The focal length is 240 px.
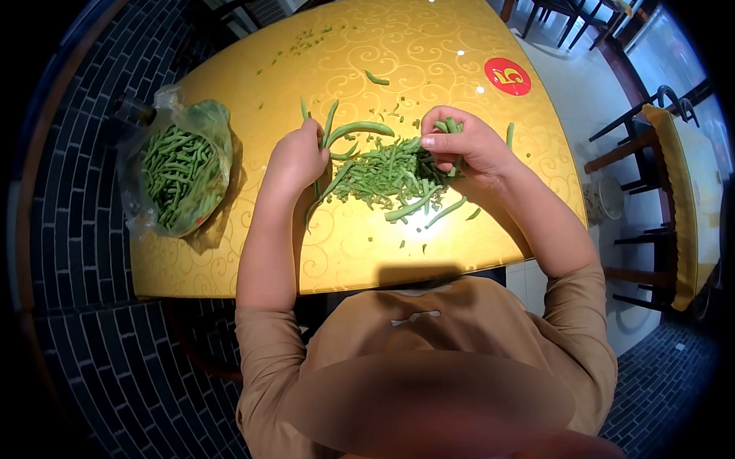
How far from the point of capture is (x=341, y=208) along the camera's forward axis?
1.207 ft

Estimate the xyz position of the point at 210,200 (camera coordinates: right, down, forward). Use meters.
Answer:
(-0.278, -0.053, 0.359)

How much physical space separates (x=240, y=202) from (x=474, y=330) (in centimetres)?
42.5

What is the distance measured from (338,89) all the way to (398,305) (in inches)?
14.58

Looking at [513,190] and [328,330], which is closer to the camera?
[513,190]

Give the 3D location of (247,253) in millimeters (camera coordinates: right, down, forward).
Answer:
(-162, 32, 295)

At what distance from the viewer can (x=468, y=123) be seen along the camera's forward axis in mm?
232

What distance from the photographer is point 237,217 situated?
40.3 centimetres

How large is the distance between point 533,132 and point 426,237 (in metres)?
0.268

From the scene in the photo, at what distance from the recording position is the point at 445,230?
1.095 feet

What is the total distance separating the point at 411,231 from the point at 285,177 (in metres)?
0.189

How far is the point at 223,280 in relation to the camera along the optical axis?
1.306ft

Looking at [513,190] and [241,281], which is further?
[241,281]

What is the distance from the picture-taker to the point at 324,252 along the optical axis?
0.368 m

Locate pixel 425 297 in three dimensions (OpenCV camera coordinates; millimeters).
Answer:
(71, 83, 281)

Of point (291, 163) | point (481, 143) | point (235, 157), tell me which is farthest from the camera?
point (235, 157)

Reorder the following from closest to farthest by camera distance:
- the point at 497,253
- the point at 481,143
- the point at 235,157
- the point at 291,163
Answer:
the point at 481,143 → the point at 291,163 → the point at 497,253 → the point at 235,157

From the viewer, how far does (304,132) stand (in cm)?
29.5

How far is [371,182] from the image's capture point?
349 mm

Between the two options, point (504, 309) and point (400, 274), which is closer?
point (504, 309)

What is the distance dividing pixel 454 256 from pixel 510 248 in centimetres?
9.2

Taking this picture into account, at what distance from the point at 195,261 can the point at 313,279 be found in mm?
283

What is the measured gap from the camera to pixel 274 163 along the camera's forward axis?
293 millimetres
